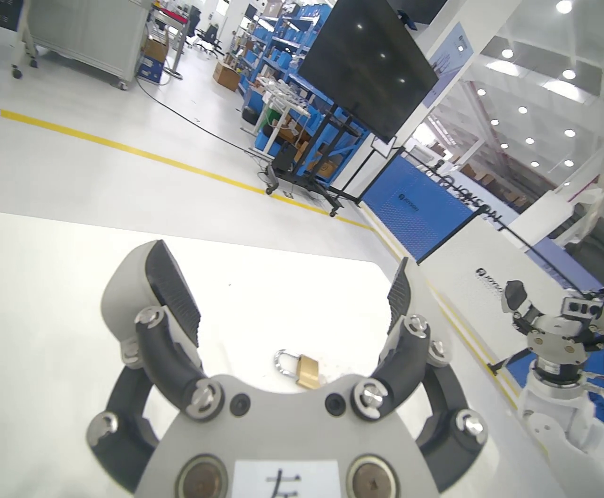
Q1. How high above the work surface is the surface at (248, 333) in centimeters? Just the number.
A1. 0.0

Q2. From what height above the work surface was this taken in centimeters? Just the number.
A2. 29.8

